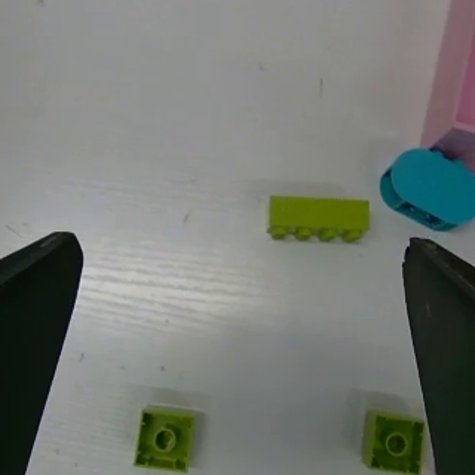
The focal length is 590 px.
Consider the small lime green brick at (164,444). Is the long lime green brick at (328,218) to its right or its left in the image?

right

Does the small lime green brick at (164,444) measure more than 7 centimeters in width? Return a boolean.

false

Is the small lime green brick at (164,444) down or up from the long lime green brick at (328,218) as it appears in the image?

down

